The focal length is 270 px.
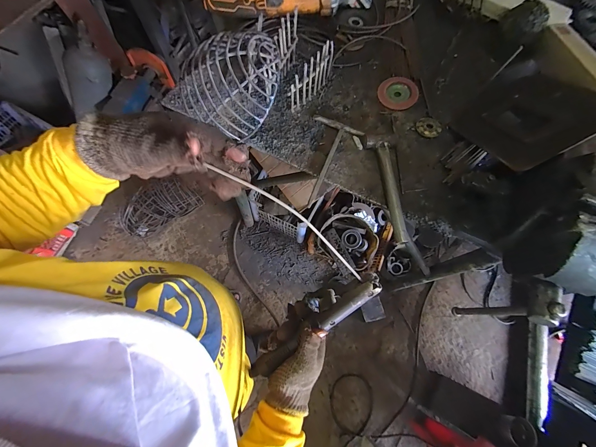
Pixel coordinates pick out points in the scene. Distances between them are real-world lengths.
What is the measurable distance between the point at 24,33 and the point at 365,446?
7.445 feet

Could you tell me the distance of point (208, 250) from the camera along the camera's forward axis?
1376 mm

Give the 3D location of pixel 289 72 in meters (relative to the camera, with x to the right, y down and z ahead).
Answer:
(-0.020, -0.367, 0.652)

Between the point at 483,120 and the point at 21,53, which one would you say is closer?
the point at 483,120

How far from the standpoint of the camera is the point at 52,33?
1119 millimetres

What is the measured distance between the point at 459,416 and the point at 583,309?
60.9 centimetres

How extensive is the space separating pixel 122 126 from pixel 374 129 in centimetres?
50.5

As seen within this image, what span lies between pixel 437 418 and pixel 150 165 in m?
1.40

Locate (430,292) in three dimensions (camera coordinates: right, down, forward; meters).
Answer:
(0.659, 0.347, 1.342)

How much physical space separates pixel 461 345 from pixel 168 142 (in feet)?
4.96

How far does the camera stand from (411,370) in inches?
48.15

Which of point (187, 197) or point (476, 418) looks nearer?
point (476, 418)

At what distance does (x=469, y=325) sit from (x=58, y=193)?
1.57 meters

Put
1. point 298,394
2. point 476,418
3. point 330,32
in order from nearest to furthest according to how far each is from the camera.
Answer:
point 298,394 < point 330,32 < point 476,418

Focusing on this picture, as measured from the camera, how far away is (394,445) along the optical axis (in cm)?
112.2

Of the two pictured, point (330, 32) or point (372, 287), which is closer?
point (372, 287)

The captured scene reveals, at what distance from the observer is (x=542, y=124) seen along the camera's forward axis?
49.0 cm

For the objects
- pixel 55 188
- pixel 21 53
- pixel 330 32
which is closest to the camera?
pixel 55 188

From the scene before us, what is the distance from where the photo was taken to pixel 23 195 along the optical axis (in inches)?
11.39

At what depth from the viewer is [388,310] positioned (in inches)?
52.93

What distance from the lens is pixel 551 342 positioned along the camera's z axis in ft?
4.07

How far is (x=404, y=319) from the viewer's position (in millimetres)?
1294

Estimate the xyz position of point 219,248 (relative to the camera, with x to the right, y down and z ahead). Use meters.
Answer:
(-0.403, 0.128, 1.386)
